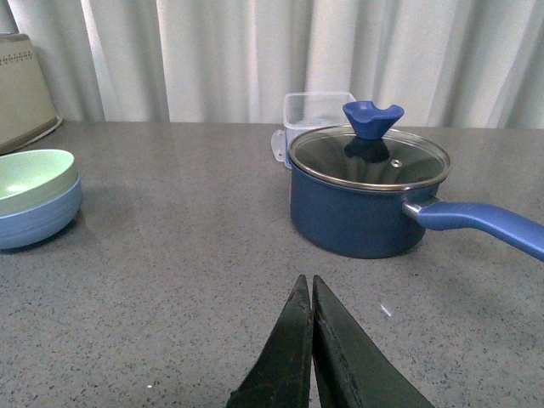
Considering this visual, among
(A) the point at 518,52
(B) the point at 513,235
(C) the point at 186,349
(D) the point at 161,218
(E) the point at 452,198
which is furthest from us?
(A) the point at 518,52

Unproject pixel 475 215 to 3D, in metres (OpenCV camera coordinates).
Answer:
(0.153, 0.006, 0.254)

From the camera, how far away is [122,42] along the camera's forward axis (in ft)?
2.21

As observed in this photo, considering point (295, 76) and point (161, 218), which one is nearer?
point (161, 218)

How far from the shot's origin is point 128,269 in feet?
1.10

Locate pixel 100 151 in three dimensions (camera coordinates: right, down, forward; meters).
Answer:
(-0.310, -0.102, 0.607)

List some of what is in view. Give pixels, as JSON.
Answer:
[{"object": "green bowl", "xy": [32, 179]}]

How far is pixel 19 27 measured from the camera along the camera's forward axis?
0.66m

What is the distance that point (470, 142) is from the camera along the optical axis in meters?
0.64

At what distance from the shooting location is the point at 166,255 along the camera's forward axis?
0.36 metres

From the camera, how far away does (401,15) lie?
24.47 inches

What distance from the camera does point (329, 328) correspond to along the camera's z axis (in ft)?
0.25

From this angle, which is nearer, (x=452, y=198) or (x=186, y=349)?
(x=186, y=349)

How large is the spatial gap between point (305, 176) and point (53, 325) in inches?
10.06

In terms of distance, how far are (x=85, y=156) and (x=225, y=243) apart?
37.2 centimetres

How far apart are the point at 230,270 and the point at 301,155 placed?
0.14m

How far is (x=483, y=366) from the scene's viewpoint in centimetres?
24.7

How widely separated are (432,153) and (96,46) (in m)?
0.67
